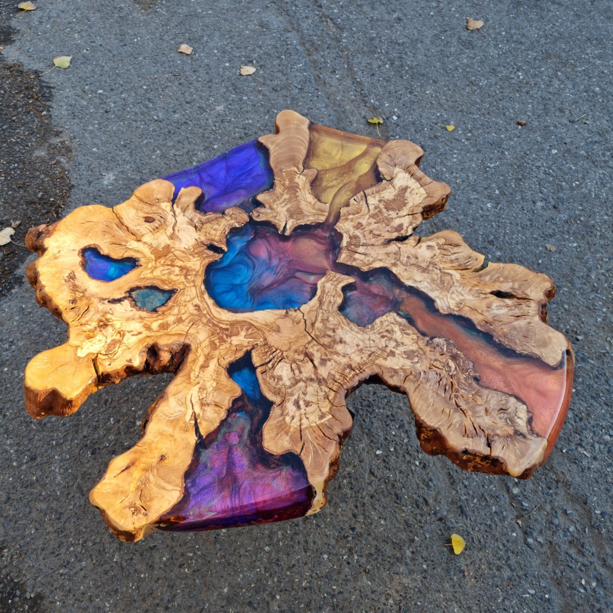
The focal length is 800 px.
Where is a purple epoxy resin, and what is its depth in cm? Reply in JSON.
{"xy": [240, 470], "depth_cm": 131.3}
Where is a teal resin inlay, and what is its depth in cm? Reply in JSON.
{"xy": [150, 297], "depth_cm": 148.5}
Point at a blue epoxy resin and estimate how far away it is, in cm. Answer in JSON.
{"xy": [269, 268], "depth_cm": 154.1}
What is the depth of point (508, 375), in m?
1.41
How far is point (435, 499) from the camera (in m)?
1.82
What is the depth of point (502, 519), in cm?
179.8
